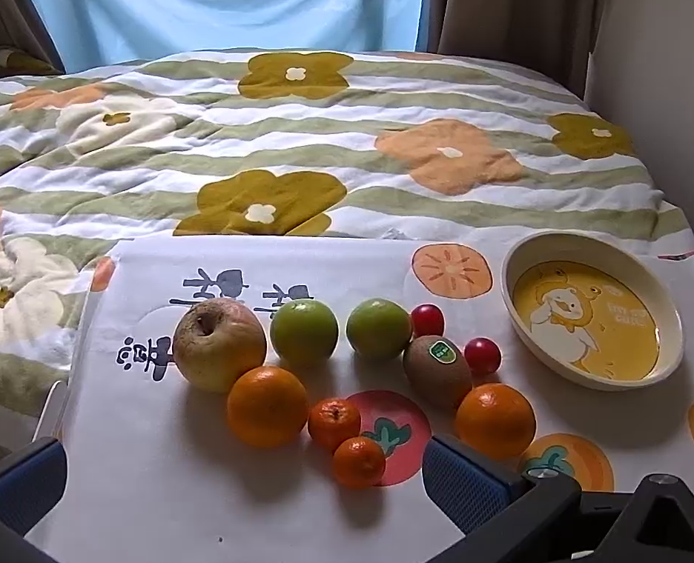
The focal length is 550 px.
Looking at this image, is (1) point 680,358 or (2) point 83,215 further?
(2) point 83,215

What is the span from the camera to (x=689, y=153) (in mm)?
1152

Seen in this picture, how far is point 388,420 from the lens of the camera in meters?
0.426

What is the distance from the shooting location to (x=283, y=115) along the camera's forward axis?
46.39 inches

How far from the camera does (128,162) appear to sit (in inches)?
40.74

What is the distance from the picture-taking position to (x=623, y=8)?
51.44 inches

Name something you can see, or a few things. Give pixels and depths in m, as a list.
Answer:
- apple (220, 343): 0.396 m
- yellow duck plate (520, 263): 0.546 m
- kiwi (437, 370): 0.424 m
- tabletop (178, 514): 0.352 m

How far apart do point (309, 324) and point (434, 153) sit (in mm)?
742

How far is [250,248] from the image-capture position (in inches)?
22.31

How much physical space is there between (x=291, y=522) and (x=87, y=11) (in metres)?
1.735

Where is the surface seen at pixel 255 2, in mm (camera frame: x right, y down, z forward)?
(-254, -886, 1575)

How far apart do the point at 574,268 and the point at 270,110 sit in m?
0.837

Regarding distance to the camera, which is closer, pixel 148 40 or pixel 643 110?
pixel 643 110

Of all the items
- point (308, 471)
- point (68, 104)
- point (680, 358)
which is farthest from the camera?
point (68, 104)

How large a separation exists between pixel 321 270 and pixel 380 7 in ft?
4.642

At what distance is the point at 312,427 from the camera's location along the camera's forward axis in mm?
394

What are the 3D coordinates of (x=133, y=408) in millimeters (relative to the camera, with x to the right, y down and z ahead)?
(-170, 102, 413)

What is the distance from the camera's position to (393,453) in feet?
1.329
